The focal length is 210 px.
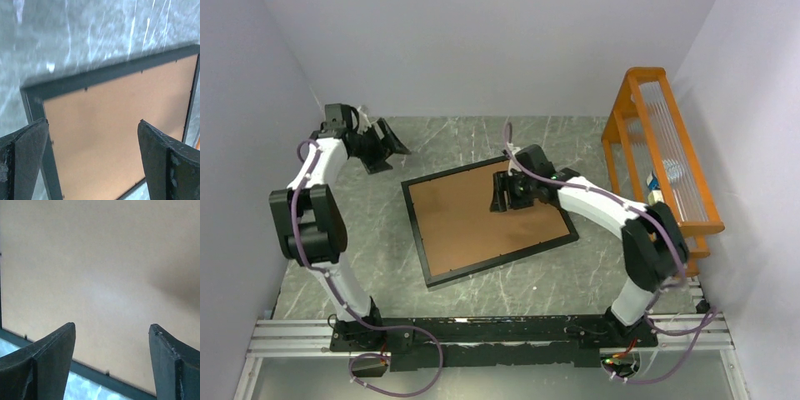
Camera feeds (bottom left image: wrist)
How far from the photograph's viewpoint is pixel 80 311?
0.844 feet

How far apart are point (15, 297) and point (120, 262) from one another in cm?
17.9

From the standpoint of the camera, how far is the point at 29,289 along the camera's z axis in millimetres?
295

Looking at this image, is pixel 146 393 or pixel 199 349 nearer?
pixel 199 349

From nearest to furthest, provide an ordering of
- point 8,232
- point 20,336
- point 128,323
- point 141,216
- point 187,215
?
1. point 187,215
2. point 141,216
3. point 128,323
4. point 8,232
5. point 20,336

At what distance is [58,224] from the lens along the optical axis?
9.69 inches

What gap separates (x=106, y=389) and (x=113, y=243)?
0.183m

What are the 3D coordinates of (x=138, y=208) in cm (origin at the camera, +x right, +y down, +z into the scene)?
(3.7, -8.9, 19.7)

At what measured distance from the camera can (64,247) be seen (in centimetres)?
24.9

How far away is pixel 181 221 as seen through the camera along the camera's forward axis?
17.9cm

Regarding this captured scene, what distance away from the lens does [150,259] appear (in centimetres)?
20.1

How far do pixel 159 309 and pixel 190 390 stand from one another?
0.152 metres

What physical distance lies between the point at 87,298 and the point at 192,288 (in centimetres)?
12.0

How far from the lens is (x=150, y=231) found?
195mm

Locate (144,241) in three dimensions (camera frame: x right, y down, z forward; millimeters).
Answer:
(44, -58, 200)

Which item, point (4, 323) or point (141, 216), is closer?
point (141, 216)

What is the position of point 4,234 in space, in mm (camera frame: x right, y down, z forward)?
(-131, -90, 297)

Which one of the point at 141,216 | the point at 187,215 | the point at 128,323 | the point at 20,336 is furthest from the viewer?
the point at 20,336

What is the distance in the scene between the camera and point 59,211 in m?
0.242

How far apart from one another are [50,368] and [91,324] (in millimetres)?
155

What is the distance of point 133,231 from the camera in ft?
0.666

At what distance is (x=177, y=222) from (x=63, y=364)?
153 mm

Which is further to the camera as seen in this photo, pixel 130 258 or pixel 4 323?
pixel 4 323
